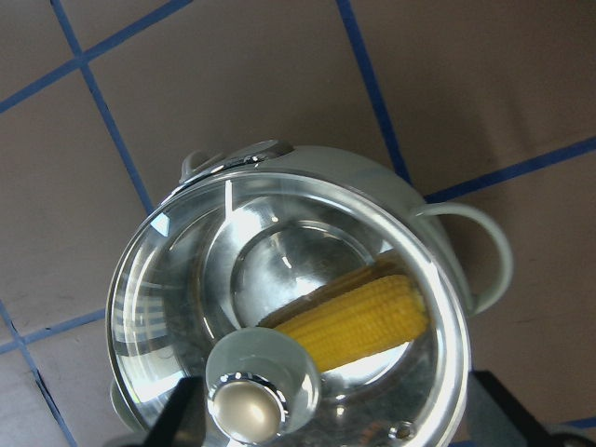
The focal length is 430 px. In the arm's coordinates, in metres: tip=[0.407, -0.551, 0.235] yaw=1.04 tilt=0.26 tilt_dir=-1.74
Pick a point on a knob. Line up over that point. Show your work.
Knob: pixel (247, 407)
Spot straight below the gripper: (373, 256)
Gap right in the picture ≈ -0.051 m
Gap up in the picture ≈ -0.045 m
Picture right, in the arm's axes = (cos(yaw), sin(yaw)) = (cos(1.04), sin(1.04)) = (0.506, 0.862)
Picture up, in the arm's axes = (-sin(yaw), cos(yaw)) = (-0.862, 0.506)
Move = gap right × picture right + gap up × picture up = -0.051 × (0.506, 0.862) + (-0.045) × (-0.862, 0.506) = (0.013, -0.067) m
Target = tip + move = (0.407, -0.551) + (0.013, -0.067) = (0.420, -0.618) m
Distance to move = √(0.013² + (-0.067)²) = 0.068 m
Lined up to begin with (within 0.02 m)? 0.068 ≥ 0.02, so no
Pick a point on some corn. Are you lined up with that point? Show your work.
Corn: pixel (363, 321)
Spot straight below the gripper: (373, 256)
Gap right in the picture ≈ -0.003 m
Gap up in the picture ≈ -0.038 m
Picture right, in the arm's axes = (cos(yaw), sin(yaw)) = (cos(1.04), sin(1.04)) = (0.506, 0.862)
Picture up, in the arm's axes = (-sin(yaw), cos(yaw)) = (-0.862, 0.506)
Move = gap right × picture right + gap up × picture up = -0.003 × (0.506, 0.862) + (-0.038) × (-0.862, 0.506) = (0.031, -0.022) m
Target = tip + move = (0.407, -0.551) + (0.031, -0.022) = (0.438, -0.573) m
Distance to move = √(0.031² + (-0.022)²) = 0.038 m
Lined up (within 0.02 m)? 0.038 ≥ 0.02, so no
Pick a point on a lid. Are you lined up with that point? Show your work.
Lid: pixel (187, 278)
Spot straight below the gripper: (373, 256)
Gap right in the picture ≈ -0.142 m
Gap up in the picture ≈ -0.017 m
Picture right, in the arm's axes = (cos(yaw), sin(yaw)) = (cos(1.04), sin(1.04)) = (0.506, 0.862)
Picture up, in the arm's axes = (-sin(yaw), cos(yaw)) = (-0.862, 0.506)
Move = gap right × picture right + gap up × picture up = -0.142 × (0.506, 0.862) + (-0.017) × (-0.862, 0.506) = (-0.057, -0.131) m
Target = tip + move = (0.407, -0.551) + (-0.057, -0.131) = (0.350, -0.682) m
Distance to move = √((-0.057)² + (-0.131)²) = 0.143 m
Lined up (within 0.02 m)? 0.143 ≥ 0.02, so no
